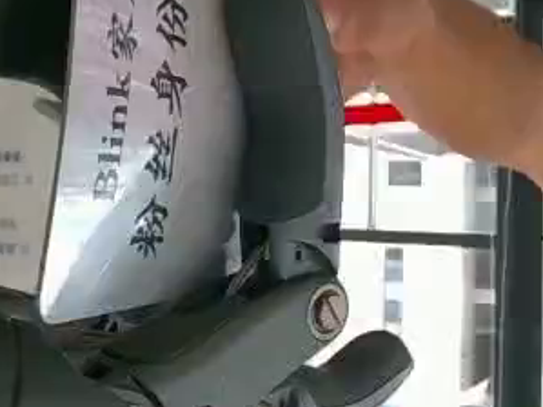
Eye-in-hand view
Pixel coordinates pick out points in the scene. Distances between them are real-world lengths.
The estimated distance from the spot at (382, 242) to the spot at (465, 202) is 1.6 ft.
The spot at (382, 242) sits 13.6 ft from the camera.
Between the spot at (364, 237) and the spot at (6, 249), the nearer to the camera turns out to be the spot at (6, 249).
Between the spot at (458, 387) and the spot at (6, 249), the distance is 7.4 ft.
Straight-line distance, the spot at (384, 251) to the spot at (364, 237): 0.5 ft.
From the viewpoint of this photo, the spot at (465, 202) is 13.1 ft away.
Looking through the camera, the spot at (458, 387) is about 12.8 ft away.
